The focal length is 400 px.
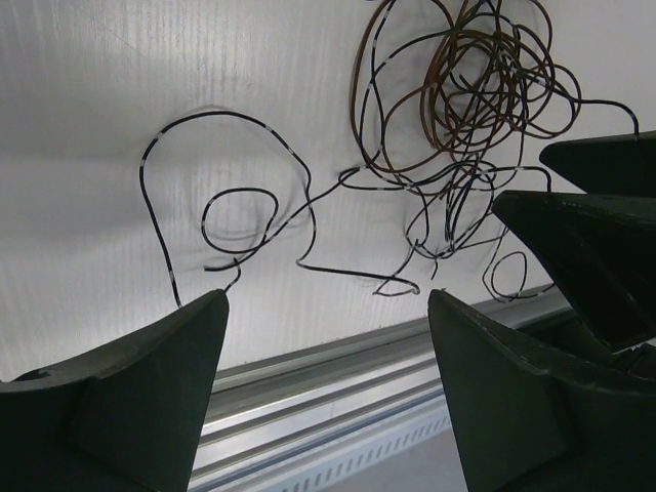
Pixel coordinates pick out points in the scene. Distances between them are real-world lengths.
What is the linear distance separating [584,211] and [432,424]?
31.5cm

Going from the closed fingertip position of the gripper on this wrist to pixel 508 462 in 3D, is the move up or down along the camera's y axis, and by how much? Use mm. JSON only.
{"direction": "down", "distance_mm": 25}

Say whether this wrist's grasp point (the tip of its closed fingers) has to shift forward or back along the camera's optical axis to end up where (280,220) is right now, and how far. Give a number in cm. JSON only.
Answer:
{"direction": "forward", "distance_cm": 6.0}

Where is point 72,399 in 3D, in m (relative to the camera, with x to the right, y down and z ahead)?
(-0.039, 0.022, 0.064)

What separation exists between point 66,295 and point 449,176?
21.7 centimetres

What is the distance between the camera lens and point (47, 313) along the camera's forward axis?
0.578 feet

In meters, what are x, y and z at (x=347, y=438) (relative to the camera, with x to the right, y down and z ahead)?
(0.025, 0.151, 0.340)

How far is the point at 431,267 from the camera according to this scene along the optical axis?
11.23 inches

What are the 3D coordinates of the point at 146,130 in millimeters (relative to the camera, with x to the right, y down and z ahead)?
(-69, -52, 161)

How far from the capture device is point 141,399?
0.086m

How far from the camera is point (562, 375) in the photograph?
71 millimetres

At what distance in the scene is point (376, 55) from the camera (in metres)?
0.193

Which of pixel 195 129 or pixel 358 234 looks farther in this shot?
pixel 358 234

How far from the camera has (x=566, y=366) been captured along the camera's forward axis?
0.077m

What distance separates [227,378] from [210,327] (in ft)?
0.413

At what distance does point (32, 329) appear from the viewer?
0.176m

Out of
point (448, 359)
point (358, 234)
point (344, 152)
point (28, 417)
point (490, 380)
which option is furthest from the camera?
point (358, 234)

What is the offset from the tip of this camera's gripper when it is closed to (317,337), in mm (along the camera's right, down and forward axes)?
(1, 34, 115)

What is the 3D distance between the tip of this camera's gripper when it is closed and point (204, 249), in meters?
0.075

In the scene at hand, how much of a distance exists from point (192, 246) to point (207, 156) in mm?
44

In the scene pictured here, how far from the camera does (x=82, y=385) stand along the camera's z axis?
67mm

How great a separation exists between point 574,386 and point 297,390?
235 millimetres

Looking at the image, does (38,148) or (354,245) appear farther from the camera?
(354,245)

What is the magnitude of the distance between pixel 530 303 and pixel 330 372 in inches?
8.97

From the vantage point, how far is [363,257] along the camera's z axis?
0.250 meters

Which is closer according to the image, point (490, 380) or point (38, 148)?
point (490, 380)

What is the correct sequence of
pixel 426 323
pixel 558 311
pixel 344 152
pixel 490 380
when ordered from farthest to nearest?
pixel 558 311
pixel 426 323
pixel 344 152
pixel 490 380
